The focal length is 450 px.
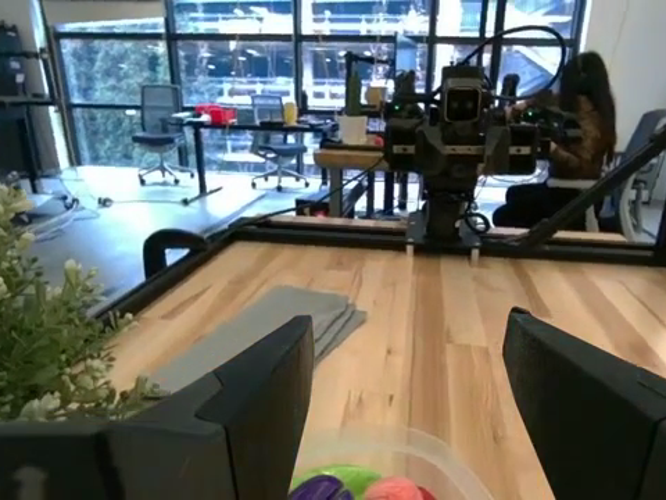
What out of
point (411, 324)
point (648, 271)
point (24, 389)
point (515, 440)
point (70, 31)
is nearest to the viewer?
point (24, 389)

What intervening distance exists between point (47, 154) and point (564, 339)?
16.250ft

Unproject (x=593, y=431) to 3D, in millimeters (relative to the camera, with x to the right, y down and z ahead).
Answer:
(41, 29, 67)

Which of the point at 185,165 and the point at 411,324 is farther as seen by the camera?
the point at 185,165

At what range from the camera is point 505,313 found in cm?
54.7

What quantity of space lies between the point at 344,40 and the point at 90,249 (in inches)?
106.49

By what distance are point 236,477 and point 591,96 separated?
2.569 m

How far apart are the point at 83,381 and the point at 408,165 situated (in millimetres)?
487

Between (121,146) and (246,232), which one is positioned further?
(121,146)

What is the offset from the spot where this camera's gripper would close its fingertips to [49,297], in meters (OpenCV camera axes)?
(-0.132, -0.001, 0.080)

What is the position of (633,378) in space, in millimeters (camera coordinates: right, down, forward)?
(47, 20, 67)

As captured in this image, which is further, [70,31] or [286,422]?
[70,31]

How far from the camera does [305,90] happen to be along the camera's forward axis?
420.6 cm

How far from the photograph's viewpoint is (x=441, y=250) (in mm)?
747

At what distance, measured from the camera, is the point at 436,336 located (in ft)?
1.615

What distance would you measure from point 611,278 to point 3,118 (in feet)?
14.370

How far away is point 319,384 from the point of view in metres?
0.414

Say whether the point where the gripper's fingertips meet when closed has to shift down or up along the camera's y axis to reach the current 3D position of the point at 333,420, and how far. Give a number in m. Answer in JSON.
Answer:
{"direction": "down", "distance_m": 0.120}

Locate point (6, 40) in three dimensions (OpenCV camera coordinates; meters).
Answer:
(-2.668, -1.709, 3.857)

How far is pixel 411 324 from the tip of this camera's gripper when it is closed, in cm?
42.4

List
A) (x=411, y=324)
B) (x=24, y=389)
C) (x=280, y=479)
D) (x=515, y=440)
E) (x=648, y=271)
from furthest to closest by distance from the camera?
1. (x=648, y=271)
2. (x=411, y=324)
3. (x=515, y=440)
4. (x=24, y=389)
5. (x=280, y=479)

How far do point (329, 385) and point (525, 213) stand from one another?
6.727 feet

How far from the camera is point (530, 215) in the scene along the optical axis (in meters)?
2.177

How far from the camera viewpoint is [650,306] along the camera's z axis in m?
0.563

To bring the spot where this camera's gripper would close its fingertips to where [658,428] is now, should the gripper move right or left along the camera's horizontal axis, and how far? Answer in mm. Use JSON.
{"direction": "right", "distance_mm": 24}

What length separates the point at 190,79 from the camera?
434.6cm

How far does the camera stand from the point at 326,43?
4.055 meters
